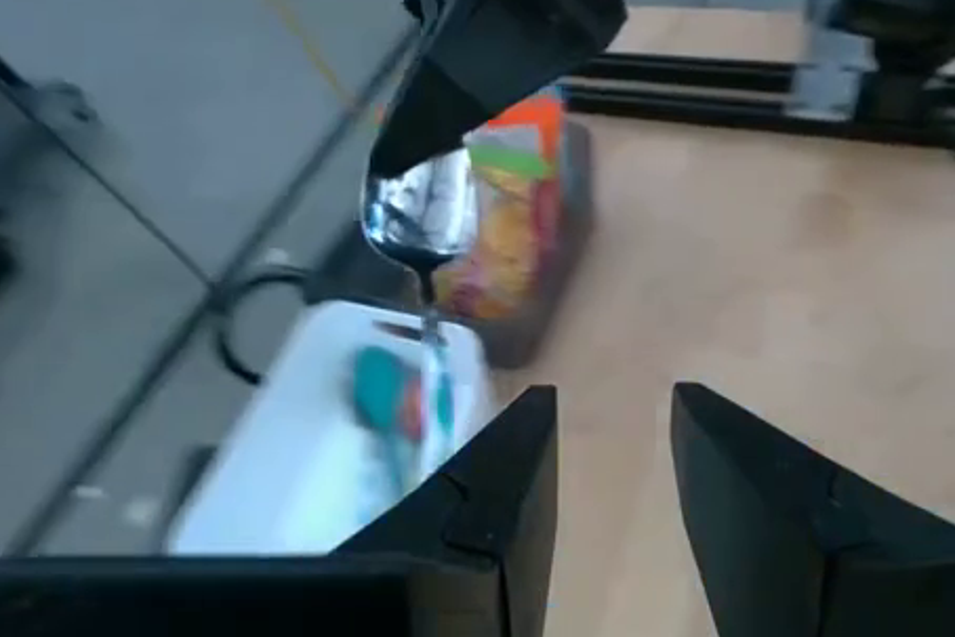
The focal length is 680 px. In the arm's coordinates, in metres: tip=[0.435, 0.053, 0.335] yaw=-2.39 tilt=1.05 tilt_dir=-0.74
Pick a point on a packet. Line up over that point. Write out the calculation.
Packet: at (514, 238)
Going straight down, the gripper lands: below the picture
Error right in the picture ≈ -0.065 m
Error up in the picture ≈ 0.280 m
Picture right, in the arm's axes = (cos(yaw), sin(yaw)) = (cos(-2.39), sin(-2.39)) = (-0.731, -0.683)
Picture up, in the arm's axes = (-sin(yaw), cos(yaw)) = (0.683, -0.731)
Move = error right × picture right + error up × picture up = -0.065 × (-0.731, -0.683) + 0.280 × (0.683, -0.731) = (0.239, -0.160) m
Target = tip + move = (0.435, 0.053) + (0.239, -0.160) = (0.674, -0.107) m
Length of the move = √(0.239² + (-0.160)²) = 0.288 m
Lined up to begin with (within 0.02 m)? 0.288 ≥ 0.02, so no
